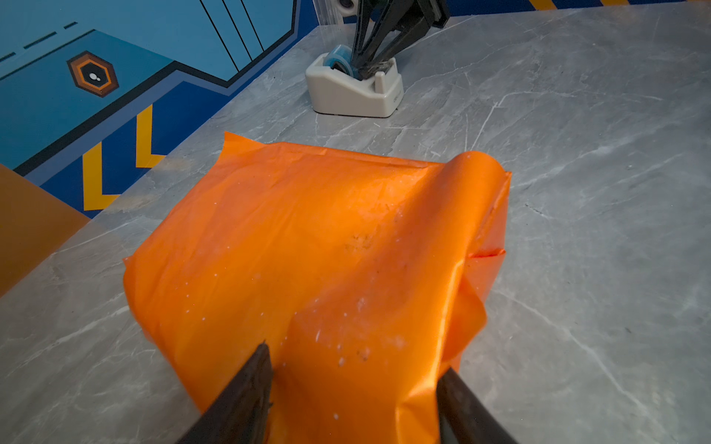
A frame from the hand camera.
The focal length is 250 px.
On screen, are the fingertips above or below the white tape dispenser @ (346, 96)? below
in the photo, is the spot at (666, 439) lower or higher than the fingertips lower
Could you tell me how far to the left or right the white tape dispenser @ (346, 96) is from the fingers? left 0.1in
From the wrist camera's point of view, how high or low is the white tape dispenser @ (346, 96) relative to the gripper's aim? up 3.0in
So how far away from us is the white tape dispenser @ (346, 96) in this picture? 11.9in
